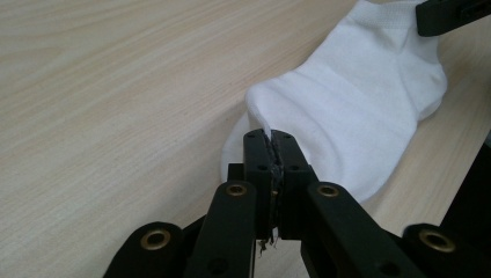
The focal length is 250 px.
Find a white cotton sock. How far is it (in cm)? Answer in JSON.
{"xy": [350, 101], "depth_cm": 16.5}
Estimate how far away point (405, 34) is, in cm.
16.7
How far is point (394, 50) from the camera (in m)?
0.17
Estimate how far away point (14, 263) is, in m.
0.11
